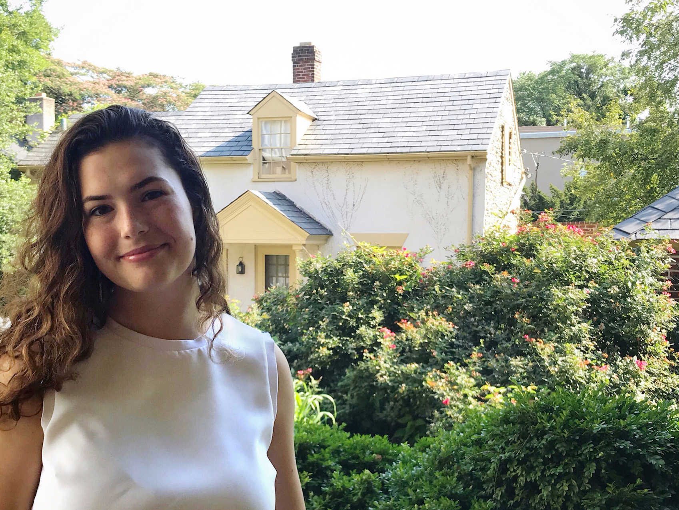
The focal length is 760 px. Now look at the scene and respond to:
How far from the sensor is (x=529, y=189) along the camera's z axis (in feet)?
72.8

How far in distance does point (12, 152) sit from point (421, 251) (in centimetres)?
1034

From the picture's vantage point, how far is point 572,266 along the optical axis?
17.6 ft

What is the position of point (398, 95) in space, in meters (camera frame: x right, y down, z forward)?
(1.00, -2.67, 13.00)

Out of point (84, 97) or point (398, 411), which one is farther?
point (84, 97)

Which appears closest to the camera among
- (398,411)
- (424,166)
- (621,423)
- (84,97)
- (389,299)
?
(621,423)

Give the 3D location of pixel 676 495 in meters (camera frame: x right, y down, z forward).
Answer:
(1.00, 0.71, 2.22)

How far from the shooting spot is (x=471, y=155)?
37.6ft

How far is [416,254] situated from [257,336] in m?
5.22

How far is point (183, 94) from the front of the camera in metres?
26.9

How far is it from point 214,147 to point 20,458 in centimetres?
1263

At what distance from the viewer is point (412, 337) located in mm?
4957

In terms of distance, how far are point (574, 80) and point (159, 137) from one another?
1027 inches

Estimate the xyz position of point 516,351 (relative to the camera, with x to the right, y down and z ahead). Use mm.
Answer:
(1120, 615, 4805)

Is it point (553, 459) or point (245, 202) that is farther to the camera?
point (245, 202)

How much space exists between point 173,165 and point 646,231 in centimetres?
598

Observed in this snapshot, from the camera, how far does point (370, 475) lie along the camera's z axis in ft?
9.50

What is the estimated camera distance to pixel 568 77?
25.4m

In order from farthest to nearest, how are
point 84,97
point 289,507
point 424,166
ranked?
point 84,97 → point 424,166 → point 289,507

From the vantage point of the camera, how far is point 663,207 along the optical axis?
7.17 m

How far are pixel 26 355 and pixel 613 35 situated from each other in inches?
545

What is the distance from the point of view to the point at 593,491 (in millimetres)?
2209

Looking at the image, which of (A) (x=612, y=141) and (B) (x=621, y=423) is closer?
(B) (x=621, y=423)
